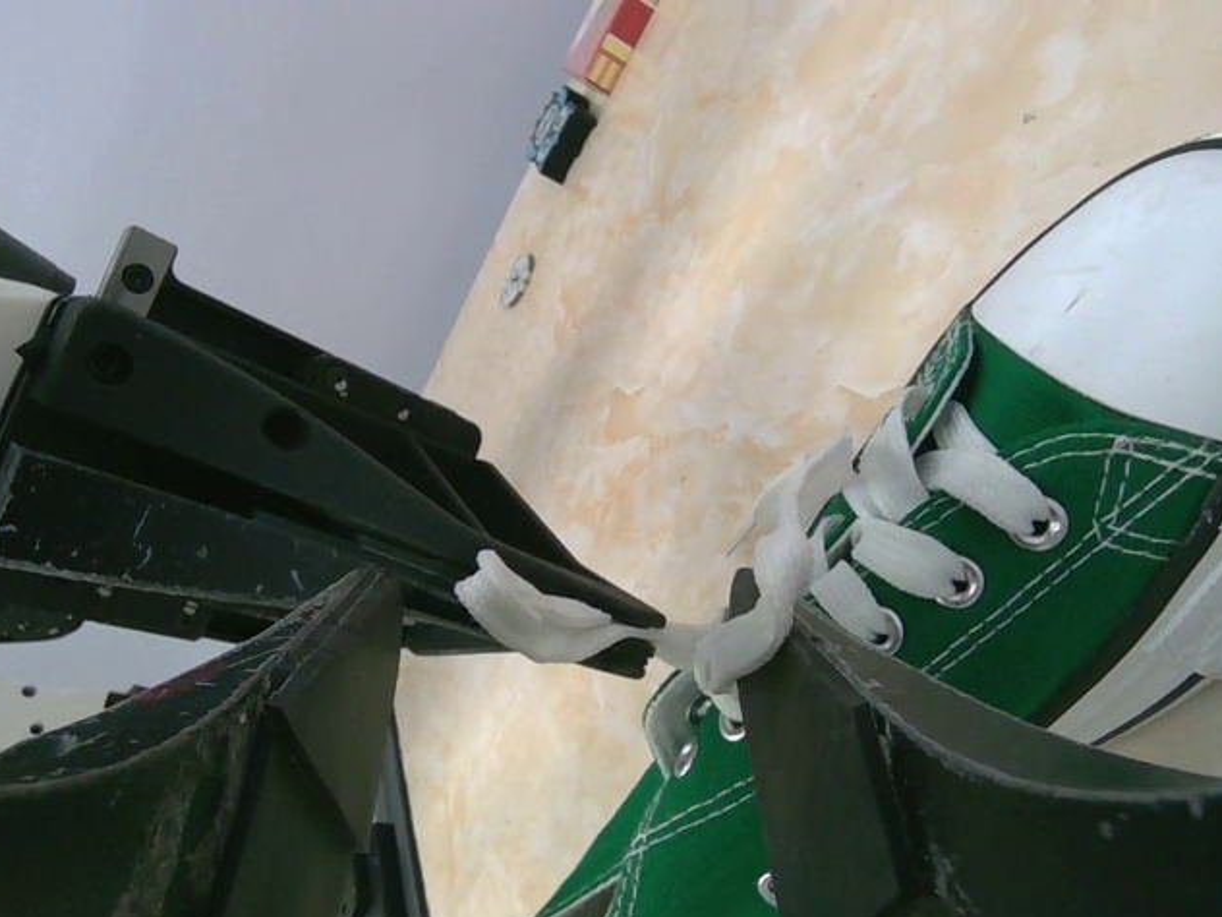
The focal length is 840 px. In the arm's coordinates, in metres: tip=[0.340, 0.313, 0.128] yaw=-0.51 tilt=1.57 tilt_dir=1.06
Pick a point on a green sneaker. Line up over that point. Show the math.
Green sneaker: pixel (1097, 511)
Going straight down, the gripper lands at: (954, 729)
Gap right in the picture ≈ 0.064 m
Gap up in the picture ≈ 0.005 m
Picture right, in the arm's axes = (cos(yaw), sin(yaw)) = (cos(-0.51), sin(-0.51)) = (0.873, -0.488)
Picture up, in the arm's axes = (-sin(yaw), cos(yaw)) = (0.488, 0.873)
Move = gap right * picture right + gap up * picture up = 0.064 * (0.873, -0.488) + 0.005 * (0.488, 0.873) = (0.058, -0.027) m
New position = tip + move = (0.340, 0.313) + (0.058, -0.027) = (0.398, 0.286) m
Length of the move = sqrt(0.058^2 + (-0.027)^2) = 0.064 m
Lined up before moving (within 0.02 m)? 0.064 >= 0.02, so no
